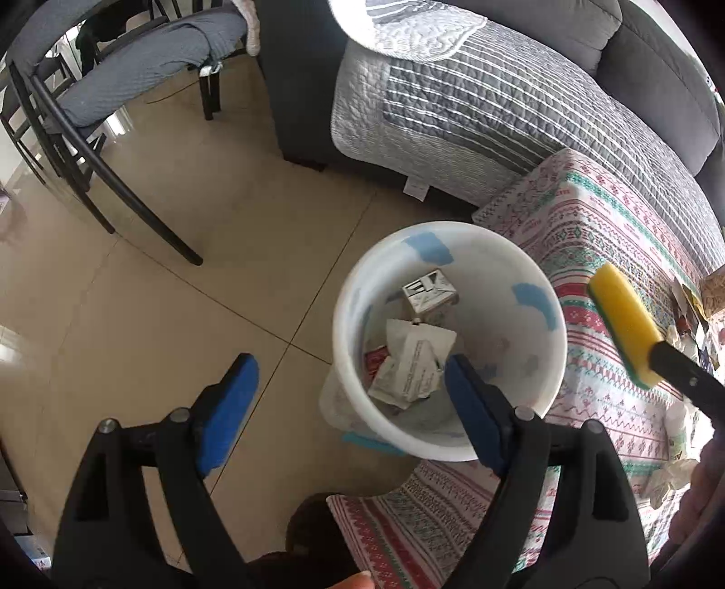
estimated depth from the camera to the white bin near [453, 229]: 224 mm
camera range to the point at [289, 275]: 537 mm
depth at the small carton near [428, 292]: 259 mm
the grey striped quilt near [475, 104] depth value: 307 mm
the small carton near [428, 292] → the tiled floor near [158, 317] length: 540 mm
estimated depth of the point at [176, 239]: 464 mm
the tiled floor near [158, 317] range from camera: 489 mm
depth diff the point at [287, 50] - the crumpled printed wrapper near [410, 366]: 88 mm
